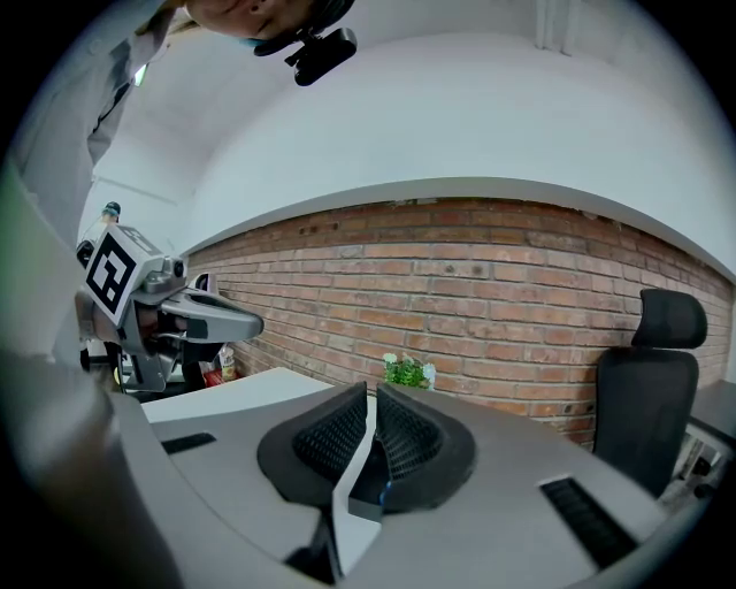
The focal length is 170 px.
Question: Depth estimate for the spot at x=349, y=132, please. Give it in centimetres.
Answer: Approximately 57 centimetres.

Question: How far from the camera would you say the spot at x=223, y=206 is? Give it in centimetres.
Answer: 100 centimetres, roughly.

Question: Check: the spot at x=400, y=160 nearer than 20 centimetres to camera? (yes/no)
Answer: No.

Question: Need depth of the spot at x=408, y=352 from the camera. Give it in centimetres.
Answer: 55 centimetres.

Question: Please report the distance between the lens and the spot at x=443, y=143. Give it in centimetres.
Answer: Estimated at 42 centimetres.

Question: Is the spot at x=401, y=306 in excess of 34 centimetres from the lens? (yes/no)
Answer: Yes.

